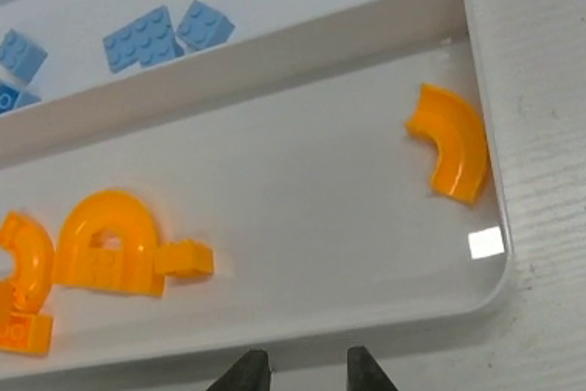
Q: If I crop a thin strip at a time from the right side, which of the curved orange lego located at (444, 118) or the orange arch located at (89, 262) stays in the picture longer?
[A] the orange arch
[B] the curved orange lego
A: [A] the orange arch
Q: A horizontal line sweeps up the photo from the bottom edge. Which of the curved orange lego located at (444, 118) or the small light blue lego located at (17, 53) does it touch first?
[A] the curved orange lego
[B] the small light blue lego
A: [A] the curved orange lego
Q: To line up the gripper with the curved orange lego located at (444, 118), which way, left or right, should the curved orange lego located at (444, 118) be moved in the camera's view?
[A] left
[B] right
A: [A] left
Q: Where should a robot be, right or left of the orange arch, to push it away from the side edge of the picture it's nearest?
[A] right
[B] left
A: [B] left
Q: Printing this photo line by line beginning at the top, would the orange arch start printing earlier than the small light blue lego located at (17, 53)?
[A] no
[B] yes
A: [A] no
